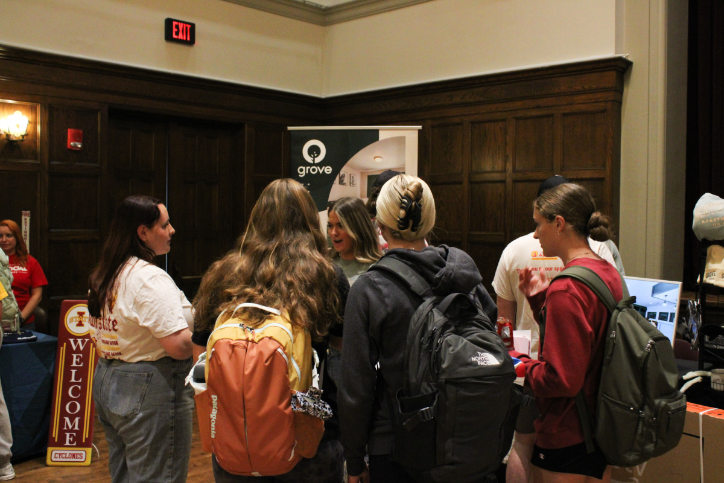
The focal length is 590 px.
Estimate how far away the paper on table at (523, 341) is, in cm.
237.5
